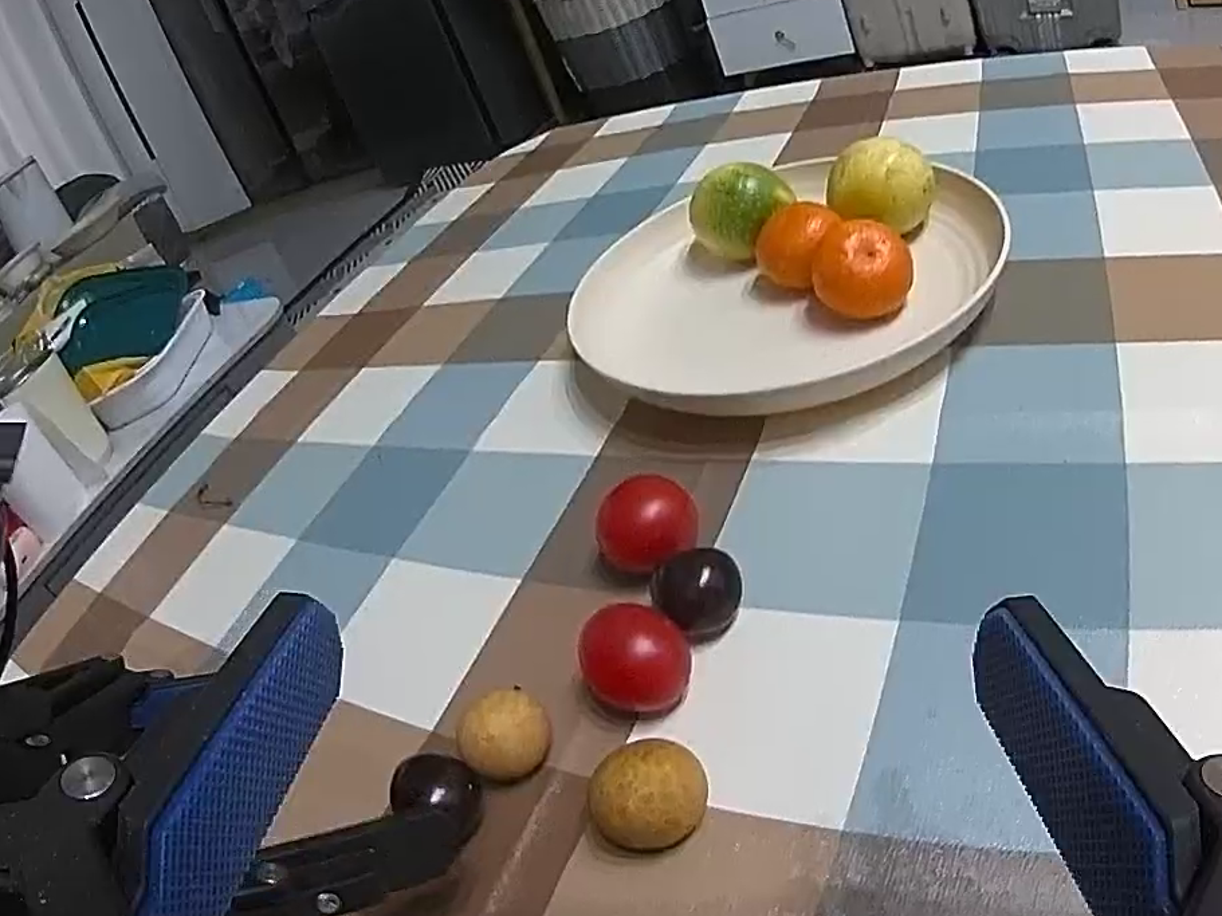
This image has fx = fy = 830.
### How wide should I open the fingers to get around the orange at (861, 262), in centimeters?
4.2 cm

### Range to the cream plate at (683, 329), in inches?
14.9 in

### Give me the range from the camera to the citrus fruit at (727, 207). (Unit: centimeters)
39.0 cm

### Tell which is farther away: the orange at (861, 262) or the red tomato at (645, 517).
the orange

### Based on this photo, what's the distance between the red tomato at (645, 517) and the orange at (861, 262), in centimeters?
14.2 cm

